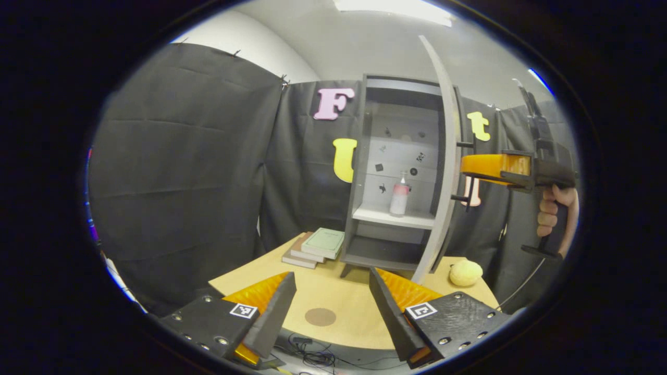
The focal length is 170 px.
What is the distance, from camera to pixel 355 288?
0.642m

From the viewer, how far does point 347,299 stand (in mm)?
564

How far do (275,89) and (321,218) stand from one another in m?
1.439

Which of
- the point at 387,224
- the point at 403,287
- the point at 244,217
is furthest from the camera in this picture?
the point at 244,217

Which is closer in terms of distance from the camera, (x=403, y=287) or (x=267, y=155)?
(x=403, y=287)

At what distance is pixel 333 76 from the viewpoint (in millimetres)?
2545

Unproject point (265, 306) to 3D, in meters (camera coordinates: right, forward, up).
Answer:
(-0.046, 0.082, -0.092)

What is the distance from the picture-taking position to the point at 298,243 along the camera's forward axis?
0.901 metres

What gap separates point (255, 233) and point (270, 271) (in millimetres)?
602

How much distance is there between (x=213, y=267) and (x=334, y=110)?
170.3 centimetres

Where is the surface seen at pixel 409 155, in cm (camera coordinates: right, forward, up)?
(43.9, 84.6, 22.5)

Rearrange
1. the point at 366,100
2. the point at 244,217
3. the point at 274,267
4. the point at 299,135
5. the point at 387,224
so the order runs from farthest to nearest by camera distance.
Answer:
the point at 299,135 → the point at 244,217 → the point at 387,224 → the point at 274,267 → the point at 366,100

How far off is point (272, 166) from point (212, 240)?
2.683ft

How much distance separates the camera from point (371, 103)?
78.3 centimetres

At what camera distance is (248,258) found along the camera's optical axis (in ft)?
3.772

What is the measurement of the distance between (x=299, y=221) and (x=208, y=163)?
85.3cm

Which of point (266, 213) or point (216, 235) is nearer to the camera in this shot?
point (216, 235)

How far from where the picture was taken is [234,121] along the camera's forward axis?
3.254ft

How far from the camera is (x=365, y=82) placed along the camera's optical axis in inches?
23.19

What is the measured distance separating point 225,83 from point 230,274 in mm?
1452

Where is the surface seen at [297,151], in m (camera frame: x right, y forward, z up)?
(-0.273, 1.283, 0.359)

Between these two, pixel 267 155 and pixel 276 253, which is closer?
pixel 276 253

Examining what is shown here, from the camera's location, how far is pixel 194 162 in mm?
774
